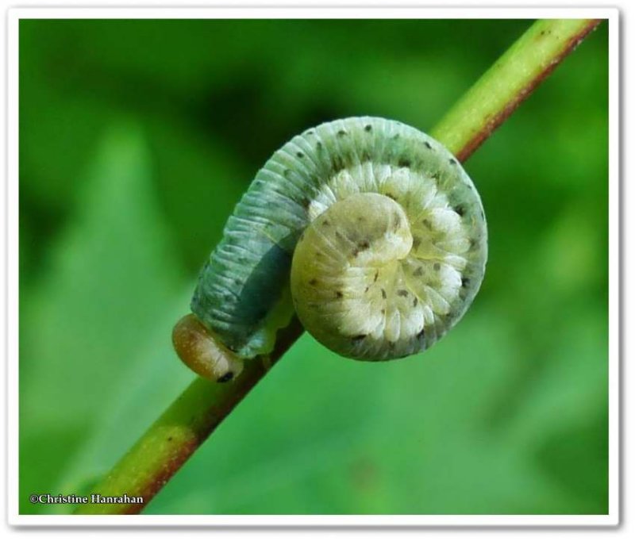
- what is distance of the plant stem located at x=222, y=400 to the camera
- That's 5.6 cm.
